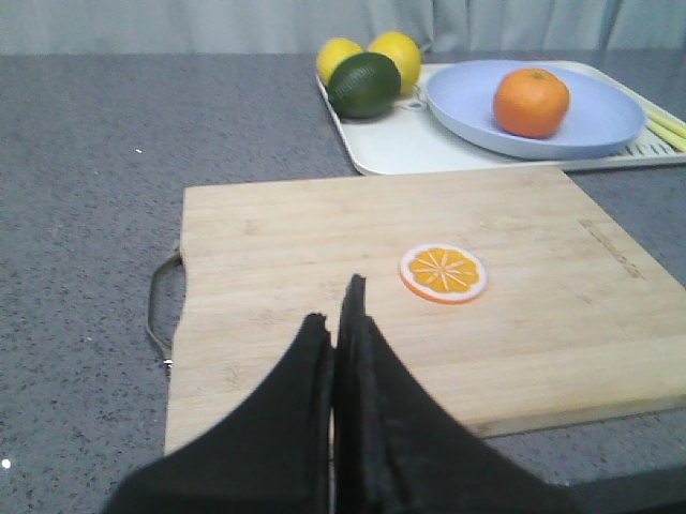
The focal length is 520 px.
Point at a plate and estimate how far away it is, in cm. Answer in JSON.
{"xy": [604, 118], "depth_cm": 59.0}
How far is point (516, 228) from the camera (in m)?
0.399
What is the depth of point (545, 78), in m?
0.523
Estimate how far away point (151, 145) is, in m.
0.507
